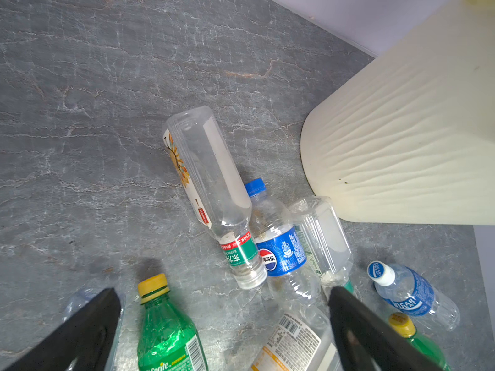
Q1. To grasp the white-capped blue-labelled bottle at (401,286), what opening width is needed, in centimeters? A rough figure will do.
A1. about 6 cm

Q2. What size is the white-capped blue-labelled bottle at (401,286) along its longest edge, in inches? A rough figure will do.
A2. about 7 in

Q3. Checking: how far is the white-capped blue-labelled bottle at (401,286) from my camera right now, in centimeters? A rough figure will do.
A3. about 33 cm

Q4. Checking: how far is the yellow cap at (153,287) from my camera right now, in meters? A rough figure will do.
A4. about 0.22 m

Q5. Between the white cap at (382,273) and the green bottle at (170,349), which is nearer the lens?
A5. the green bottle

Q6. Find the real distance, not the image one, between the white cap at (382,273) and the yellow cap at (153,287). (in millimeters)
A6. about 340 mm

